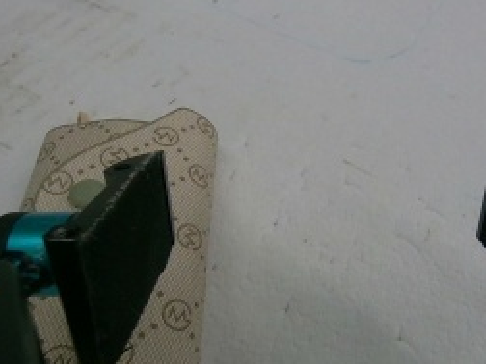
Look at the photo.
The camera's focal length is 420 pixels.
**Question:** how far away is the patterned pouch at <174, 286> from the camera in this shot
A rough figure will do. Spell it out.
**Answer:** one hundred sixteen millimetres

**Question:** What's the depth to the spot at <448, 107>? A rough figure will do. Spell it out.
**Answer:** one hundred ninety-one millimetres

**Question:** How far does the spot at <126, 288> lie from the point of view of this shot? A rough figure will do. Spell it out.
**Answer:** eighty-five millimetres

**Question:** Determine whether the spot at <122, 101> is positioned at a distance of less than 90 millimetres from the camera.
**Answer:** no

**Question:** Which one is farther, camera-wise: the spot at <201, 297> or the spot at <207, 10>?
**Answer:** the spot at <207, 10>

